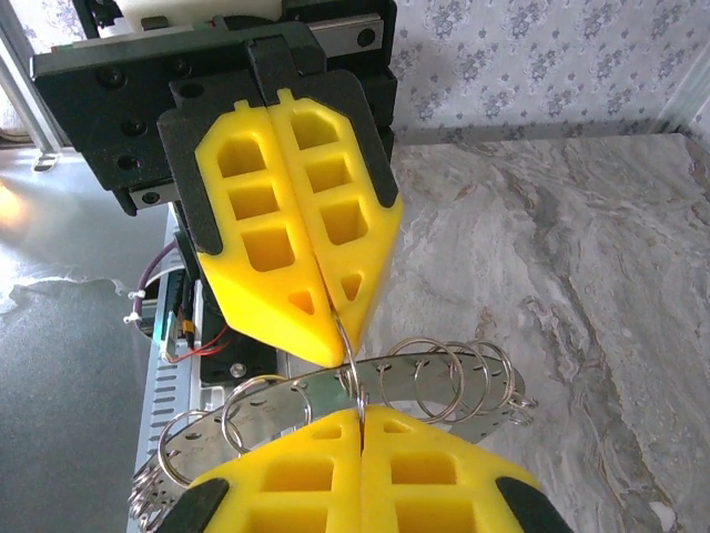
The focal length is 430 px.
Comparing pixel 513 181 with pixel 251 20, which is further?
pixel 513 181

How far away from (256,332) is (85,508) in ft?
1.090

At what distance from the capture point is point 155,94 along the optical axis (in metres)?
0.116

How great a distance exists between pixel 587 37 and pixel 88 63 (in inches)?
29.17

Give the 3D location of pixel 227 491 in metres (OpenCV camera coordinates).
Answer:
(-0.018, 0.032, 0.061)

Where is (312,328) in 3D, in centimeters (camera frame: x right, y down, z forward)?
(-1.0, 1.4, 9.7)

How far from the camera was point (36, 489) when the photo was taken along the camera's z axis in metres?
0.334

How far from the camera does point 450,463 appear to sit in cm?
7.0

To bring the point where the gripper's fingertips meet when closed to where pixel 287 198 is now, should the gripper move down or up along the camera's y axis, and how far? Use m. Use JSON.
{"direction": "up", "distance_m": 0.052}

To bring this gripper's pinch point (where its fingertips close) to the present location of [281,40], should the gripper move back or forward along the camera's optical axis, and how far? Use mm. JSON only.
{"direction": "forward", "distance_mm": 23}

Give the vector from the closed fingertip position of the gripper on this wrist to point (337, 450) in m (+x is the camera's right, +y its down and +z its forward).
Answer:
(-0.004, -0.005, -0.021)

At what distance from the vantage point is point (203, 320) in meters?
0.434

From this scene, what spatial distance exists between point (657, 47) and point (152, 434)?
873 mm

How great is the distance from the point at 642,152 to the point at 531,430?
0.547 metres

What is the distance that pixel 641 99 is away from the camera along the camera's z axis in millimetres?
754

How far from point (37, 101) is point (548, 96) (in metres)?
0.752

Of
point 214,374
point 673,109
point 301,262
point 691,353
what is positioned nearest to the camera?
point 301,262

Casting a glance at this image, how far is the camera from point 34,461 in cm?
34.6

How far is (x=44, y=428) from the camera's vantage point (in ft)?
1.190

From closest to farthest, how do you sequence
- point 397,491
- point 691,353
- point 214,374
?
point 397,491 < point 214,374 < point 691,353

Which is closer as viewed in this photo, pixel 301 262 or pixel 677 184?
pixel 301 262

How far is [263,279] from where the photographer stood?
98 mm

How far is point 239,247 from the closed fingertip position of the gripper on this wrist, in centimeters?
4.9

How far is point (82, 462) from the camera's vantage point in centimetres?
34.8

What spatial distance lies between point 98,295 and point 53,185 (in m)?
0.206

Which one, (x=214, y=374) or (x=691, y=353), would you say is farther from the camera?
(x=691, y=353)

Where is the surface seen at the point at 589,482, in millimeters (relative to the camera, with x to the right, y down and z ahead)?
(198, 183, 364)
